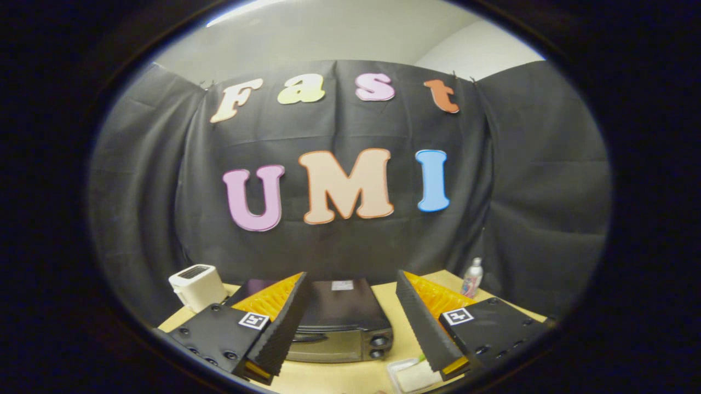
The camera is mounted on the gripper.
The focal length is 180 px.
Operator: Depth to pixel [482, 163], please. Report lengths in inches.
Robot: about 31.6 inches
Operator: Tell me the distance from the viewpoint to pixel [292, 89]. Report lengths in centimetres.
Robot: about 66.4 centimetres
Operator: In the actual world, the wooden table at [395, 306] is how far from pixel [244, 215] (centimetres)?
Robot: about 72.1 centimetres
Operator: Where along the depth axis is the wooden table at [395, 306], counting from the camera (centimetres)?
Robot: about 53.9 centimetres
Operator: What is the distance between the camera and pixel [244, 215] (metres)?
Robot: about 0.650 metres
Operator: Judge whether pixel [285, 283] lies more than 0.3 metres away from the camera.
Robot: no
